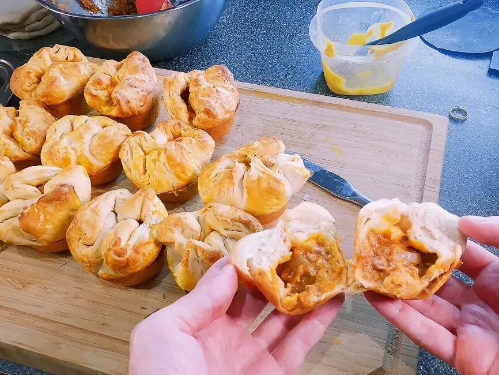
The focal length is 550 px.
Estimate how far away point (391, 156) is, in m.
0.424
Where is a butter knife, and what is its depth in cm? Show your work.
Location: (333, 183)
Edge pixels: (286, 152), (366, 204)
Size in pixels = sqrt((366 - 286)^2 + (204 - 152)^2) = 95 px
Physical size ≈ 7.0 cm
Distance = focal length * physical size / size in pixels = 550 * 7.0 / 95 = 40.5 cm
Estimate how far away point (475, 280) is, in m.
0.345
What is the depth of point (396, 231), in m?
0.301
